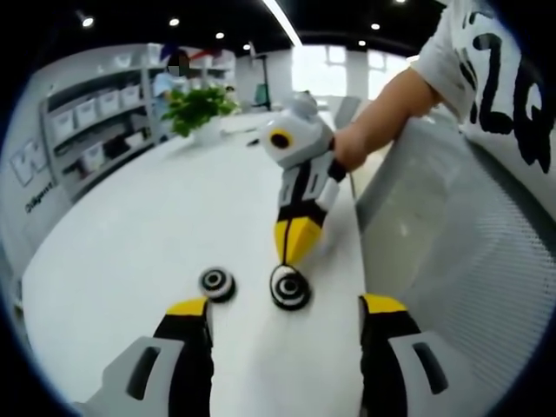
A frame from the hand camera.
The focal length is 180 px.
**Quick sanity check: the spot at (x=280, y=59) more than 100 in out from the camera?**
yes

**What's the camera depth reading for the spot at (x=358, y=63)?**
roughly 127 in

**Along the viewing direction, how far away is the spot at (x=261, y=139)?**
roughly 8 in

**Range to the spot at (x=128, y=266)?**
roughly 9 in

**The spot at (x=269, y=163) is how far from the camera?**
roughly 20 in

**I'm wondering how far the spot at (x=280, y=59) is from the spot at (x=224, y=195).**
roughly 203 in

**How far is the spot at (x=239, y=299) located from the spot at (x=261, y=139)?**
roughly 8 in

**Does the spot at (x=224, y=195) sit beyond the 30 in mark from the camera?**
no

